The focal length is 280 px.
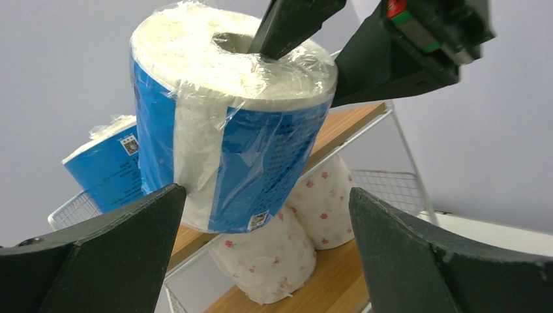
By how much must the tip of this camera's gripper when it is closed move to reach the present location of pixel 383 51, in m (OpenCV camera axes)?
(0.063, -0.075, 0.001)

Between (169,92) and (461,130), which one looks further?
(461,130)

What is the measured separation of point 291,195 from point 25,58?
41.4cm

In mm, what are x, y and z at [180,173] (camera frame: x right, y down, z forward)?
(-46, 7, 139)

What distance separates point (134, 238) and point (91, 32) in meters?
0.45

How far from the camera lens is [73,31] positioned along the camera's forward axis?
41.0 centimetres

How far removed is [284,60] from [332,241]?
30.0cm

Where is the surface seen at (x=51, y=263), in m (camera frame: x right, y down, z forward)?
(-0.050, 0.023, 0.062)

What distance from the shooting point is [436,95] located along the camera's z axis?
0.59 metres

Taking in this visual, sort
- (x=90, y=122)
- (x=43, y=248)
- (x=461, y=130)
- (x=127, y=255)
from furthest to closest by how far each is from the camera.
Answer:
(x=461, y=130)
(x=90, y=122)
(x=127, y=255)
(x=43, y=248)

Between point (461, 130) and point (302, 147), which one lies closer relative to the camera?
point (302, 147)

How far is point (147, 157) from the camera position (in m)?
0.15

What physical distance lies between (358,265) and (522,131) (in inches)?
16.66

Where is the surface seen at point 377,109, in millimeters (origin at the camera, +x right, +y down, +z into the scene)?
(106, -53, 292)

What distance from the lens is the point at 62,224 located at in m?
0.19

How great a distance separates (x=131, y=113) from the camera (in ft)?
1.46

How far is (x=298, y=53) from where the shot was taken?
5.97 inches

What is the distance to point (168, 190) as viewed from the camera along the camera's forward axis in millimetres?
132

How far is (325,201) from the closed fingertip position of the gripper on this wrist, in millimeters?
230

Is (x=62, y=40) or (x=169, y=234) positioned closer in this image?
(x=169, y=234)

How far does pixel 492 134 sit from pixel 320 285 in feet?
1.55

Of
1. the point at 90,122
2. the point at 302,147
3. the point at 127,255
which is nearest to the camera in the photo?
the point at 127,255

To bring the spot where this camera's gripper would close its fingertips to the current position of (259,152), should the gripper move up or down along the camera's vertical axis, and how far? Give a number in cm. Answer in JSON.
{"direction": "up", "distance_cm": 2.1}

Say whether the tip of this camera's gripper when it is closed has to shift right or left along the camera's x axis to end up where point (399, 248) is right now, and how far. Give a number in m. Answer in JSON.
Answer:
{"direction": "right", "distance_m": 0.045}

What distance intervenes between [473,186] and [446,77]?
630 mm

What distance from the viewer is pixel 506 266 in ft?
0.16

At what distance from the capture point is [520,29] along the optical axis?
43.2 cm
